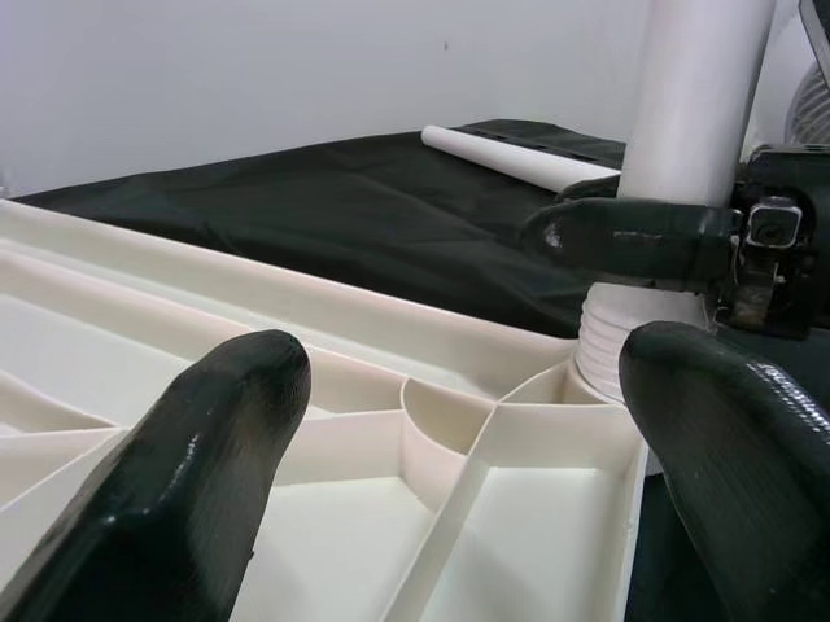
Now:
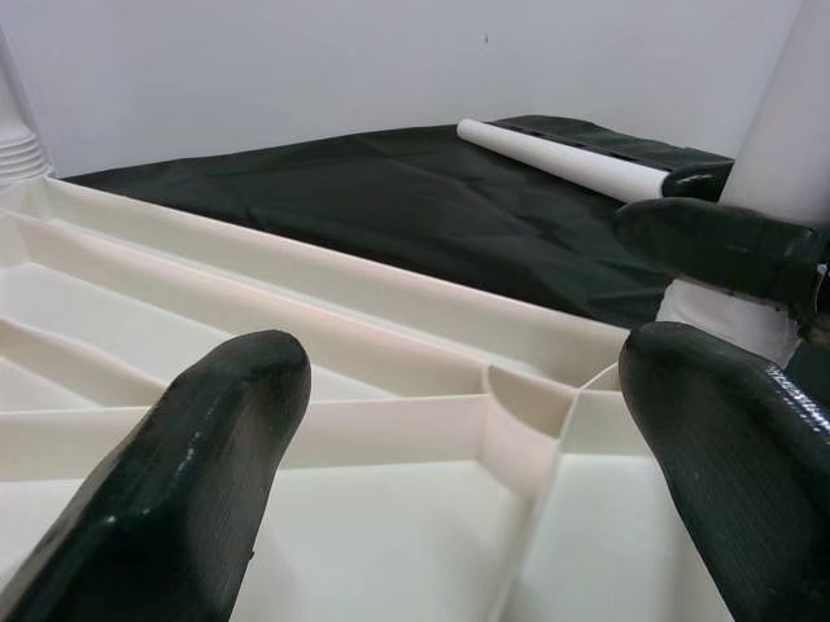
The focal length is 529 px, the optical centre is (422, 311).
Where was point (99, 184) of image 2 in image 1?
[51, 204]
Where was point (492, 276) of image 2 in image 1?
[448, 285]
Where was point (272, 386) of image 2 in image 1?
on the gripper
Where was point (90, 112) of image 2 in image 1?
[40, 130]
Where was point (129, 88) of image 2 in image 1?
[80, 105]
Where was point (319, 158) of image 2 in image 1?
[280, 170]
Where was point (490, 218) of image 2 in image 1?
[450, 225]
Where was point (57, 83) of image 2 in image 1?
[3, 102]
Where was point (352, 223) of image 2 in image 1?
[310, 235]
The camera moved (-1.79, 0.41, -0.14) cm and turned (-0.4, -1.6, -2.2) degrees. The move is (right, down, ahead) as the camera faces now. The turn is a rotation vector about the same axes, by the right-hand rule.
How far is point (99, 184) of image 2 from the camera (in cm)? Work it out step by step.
Match in image 1: (51, 204)
Lens distortion: small
With the camera's turn undone = (51, 204) rotated by (0.4, 1.6, 2.2) degrees = (76, 189)
Shift in x = 76 - 99 = -23 px
Pixels from centre = 76 - 422 = -346 px
Depth = (focal length · move right - pixels from centre · move ahead) / shift = (529 · (-1.79) - (-346) · (-0.14)) / (-23) = (-946.91 - 48.44) / (-23) = -995.35 / (-23) = 43.3 cm
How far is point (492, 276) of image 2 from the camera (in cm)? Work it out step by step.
Match in image 1: (448, 285)
Lens distortion: small
With the camera's turn undone = (448, 285) rotated by (0.4, 1.6, 2.2) degrees = (464, 283)
Shift in x = 464 - 492 = -28 px
Pixels from centre = 464 - 422 = 42 px
Depth = (focal length · move right - pixels from centre · move ahead) / shift = (529 · (-1.79) - 42 · (-0.14)) / (-28) = (-946.91 - (-5.88)) / (-28) = -941.03 / (-28) = 33.6 cm
